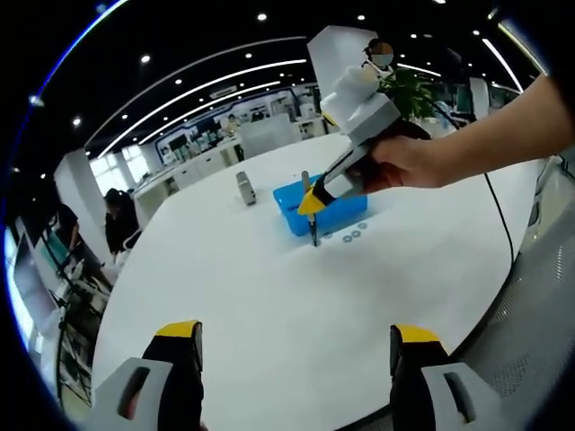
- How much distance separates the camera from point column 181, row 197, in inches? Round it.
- 33in
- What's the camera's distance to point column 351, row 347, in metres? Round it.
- 0.17m
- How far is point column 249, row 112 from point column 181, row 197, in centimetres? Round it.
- 465cm
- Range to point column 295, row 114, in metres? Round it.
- 4.16m
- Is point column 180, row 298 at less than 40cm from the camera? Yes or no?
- Yes
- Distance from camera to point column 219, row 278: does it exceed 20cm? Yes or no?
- Yes
